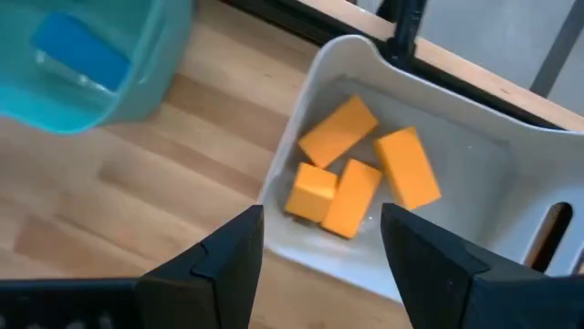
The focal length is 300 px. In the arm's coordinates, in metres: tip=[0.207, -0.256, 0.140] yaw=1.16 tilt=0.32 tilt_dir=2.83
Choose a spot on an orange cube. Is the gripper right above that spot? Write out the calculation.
Orange cube: pixel (311, 196)
Spot straight below the gripper: (316, 184)
Gap right in the picture ~ -0.004 m
Gap up in the picture ~ -0.009 m
Picture right, in the arm's axes = (cos(yaw), sin(yaw)) = (cos(1.16), sin(1.16)) = (0.399, 0.917)
Picture up, in the arm's axes = (-sin(yaw), cos(yaw)) = (-0.917, 0.399)
Move = gap right * picture right + gap up * picture up = -0.004 * (0.399, 0.917) + (-0.009) * (-0.917, 0.399) = (0.007, -0.007) m
Goal = tip + move = (0.207, -0.256) + (0.007, -0.007) = (0.214, -0.263) m
Length of the move = sqrt(0.007**2 + (-0.007)**2) = 0.010 m
Lined up (within 0.02 m)? 0.010 < 0.02, so yes
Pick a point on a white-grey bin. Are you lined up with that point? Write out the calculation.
White-grey bin: pixel (507, 164)
Spot straight below the gripper: (316, 184)
Gap right in the picture ~ 0.168 m
Gap up in the picture ~ 0.014 m
Picture right, in the arm's axes = (cos(yaw), sin(yaw)) = (cos(1.16), sin(1.16)) = (0.399, 0.917)
Picture up, in the arm's axes = (-sin(yaw), cos(yaw)) = (-0.917, 0.399)
Move = gap right * picture right + gap up * picture up = 0.168 * (0.399, 0.917) + 0.014 * (-0.917, 0.399) = (0.054, 0.160) m
Goal = tip + move = (0.207, -0.256) + (0.054, 0.160) = (0.261, -0.096) m
Length of the move = sqrt(0.054**2 + 0.160**2) = 0.169 m
Lined up (within 0.02 m)? 0.169 >= 0.02, so no
